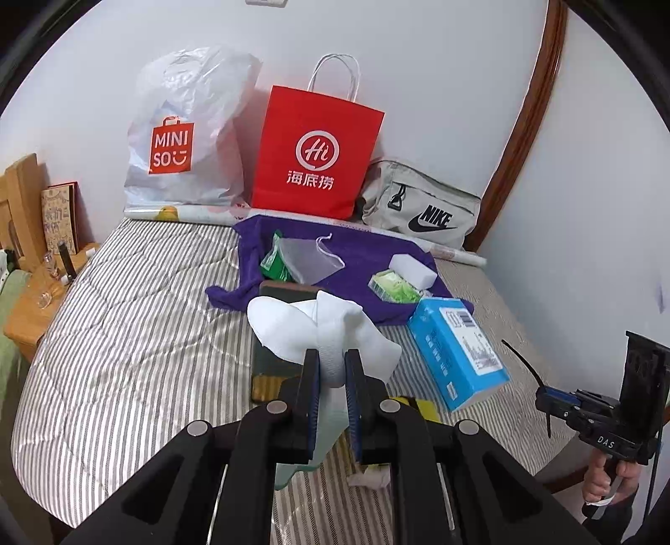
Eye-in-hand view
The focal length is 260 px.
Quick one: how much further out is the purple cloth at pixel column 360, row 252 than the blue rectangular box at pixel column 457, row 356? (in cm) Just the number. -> 21.9
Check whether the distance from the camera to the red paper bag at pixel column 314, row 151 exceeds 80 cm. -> no
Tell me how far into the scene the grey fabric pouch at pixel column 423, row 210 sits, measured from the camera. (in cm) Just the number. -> 55.1
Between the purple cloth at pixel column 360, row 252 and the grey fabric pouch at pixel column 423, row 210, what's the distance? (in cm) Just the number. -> 20.0
